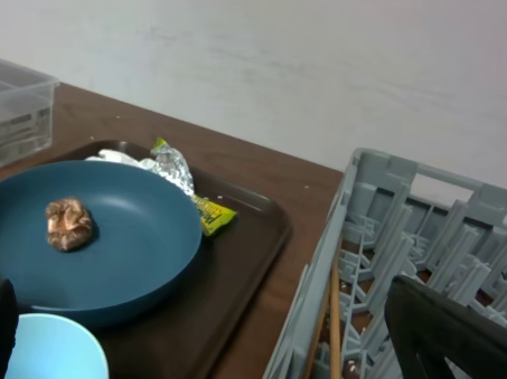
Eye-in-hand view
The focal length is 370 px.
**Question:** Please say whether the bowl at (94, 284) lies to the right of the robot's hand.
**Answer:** no

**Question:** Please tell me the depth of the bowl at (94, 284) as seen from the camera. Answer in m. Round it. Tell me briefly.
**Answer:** I'd estimate 0.31 m.

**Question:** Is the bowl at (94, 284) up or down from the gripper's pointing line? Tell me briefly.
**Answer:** Move the gripper down.

